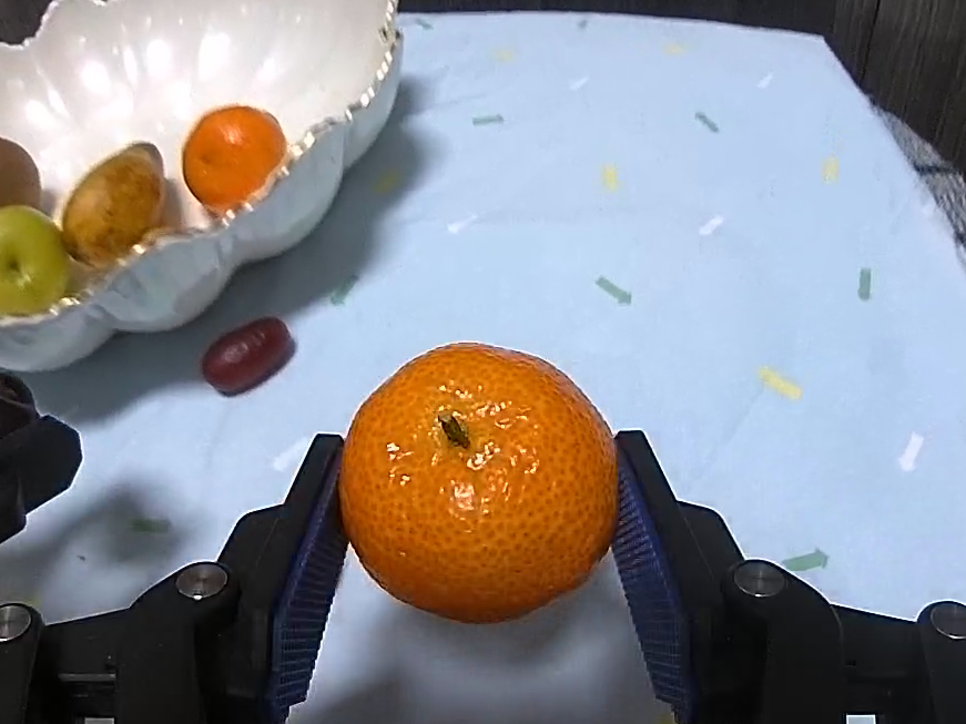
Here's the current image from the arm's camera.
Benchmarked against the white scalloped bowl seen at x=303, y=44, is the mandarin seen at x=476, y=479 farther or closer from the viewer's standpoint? closer
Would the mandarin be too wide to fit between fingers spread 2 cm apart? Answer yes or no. yes
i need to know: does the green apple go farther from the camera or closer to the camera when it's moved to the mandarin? closer
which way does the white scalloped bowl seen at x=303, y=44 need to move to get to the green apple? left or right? left
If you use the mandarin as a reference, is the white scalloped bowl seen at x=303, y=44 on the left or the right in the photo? left
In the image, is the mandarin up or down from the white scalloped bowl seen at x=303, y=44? down
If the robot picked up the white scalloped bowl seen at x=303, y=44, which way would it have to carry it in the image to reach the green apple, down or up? down
